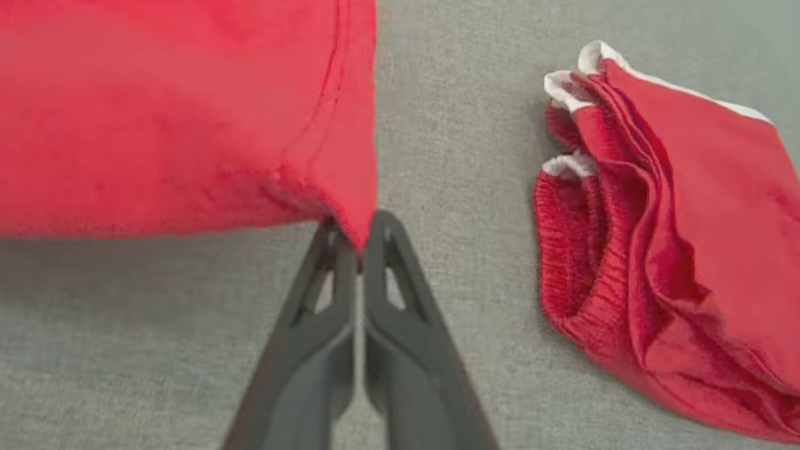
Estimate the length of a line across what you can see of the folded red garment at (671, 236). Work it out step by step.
True size ≈ 18.5 cm
Edge pixels: (619, 55), (727, 430)
Apparent size = √((727 - 619)² + (430 - 55)²) = 390 px
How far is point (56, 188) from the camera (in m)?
0.159
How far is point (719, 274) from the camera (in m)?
0.245
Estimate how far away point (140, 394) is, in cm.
21.4
